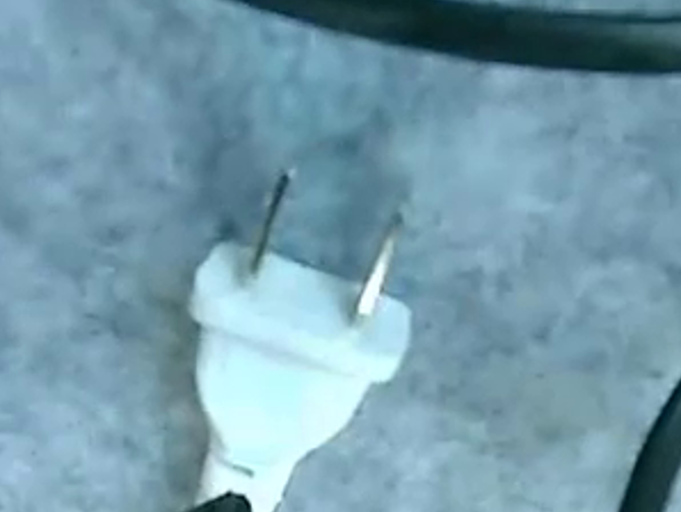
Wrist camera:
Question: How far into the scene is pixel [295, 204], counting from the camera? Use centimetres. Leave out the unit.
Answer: 11.8

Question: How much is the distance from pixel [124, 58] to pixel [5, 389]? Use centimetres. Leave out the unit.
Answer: 4.8

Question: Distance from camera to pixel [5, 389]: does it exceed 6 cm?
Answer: Yes

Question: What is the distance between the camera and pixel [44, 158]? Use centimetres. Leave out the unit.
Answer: 11.9

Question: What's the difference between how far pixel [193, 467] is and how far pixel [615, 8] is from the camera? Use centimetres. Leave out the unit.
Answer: 2.9

